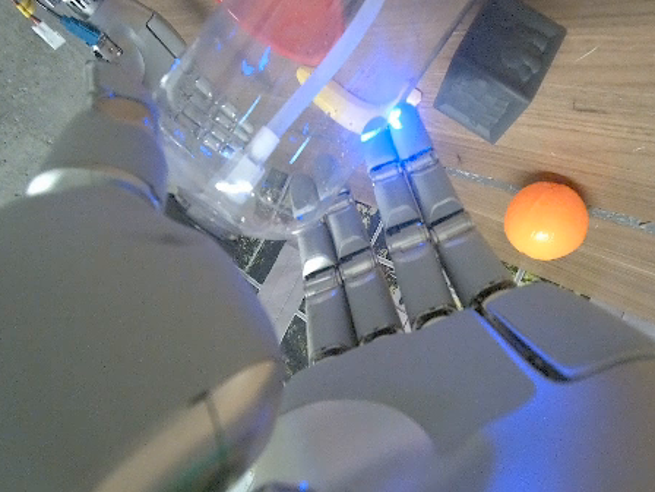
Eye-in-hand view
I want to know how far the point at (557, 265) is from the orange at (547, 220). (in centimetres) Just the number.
23.8
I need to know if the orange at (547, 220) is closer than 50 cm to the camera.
Yes
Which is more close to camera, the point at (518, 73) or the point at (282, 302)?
point at (518, 73)
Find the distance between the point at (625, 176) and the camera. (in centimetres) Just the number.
24.9
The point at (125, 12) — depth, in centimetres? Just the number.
39.3
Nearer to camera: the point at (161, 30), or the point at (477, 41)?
point at (477, 41)
